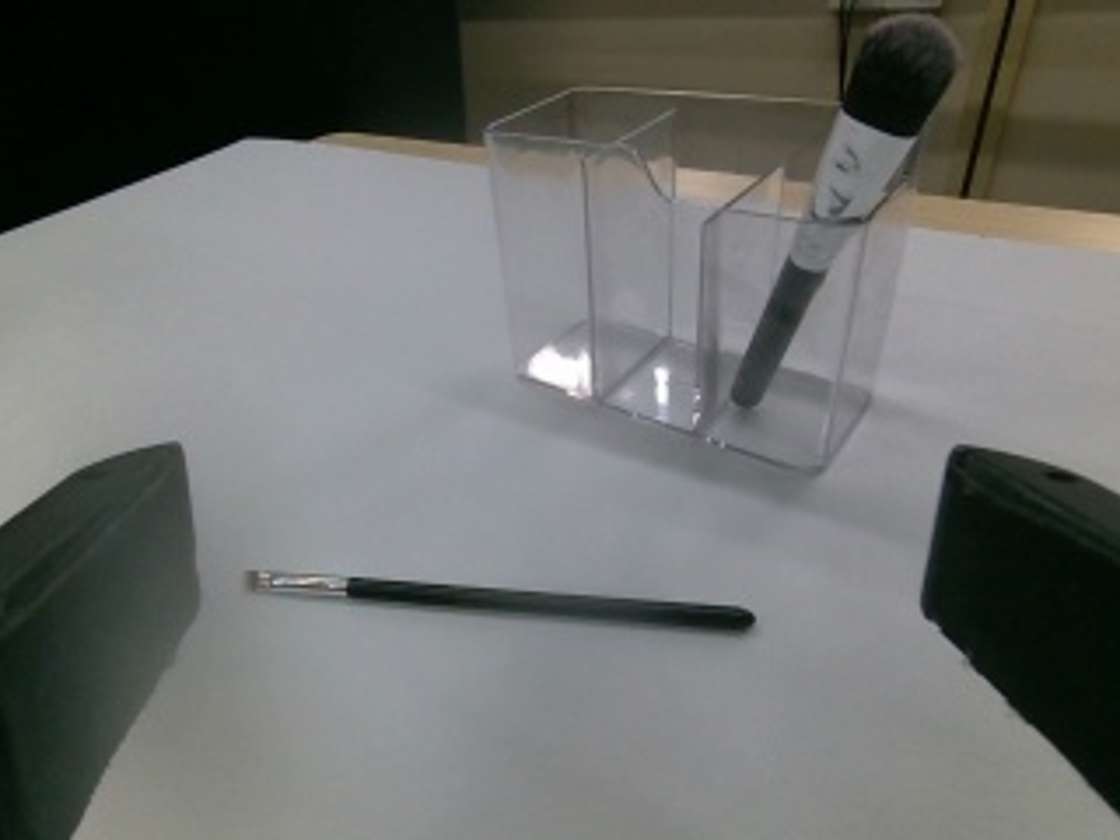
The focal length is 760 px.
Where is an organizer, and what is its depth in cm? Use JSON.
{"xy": [652, 194], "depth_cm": 22.6}
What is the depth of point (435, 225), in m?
0.463
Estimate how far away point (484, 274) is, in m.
0.396
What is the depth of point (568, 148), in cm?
23.7
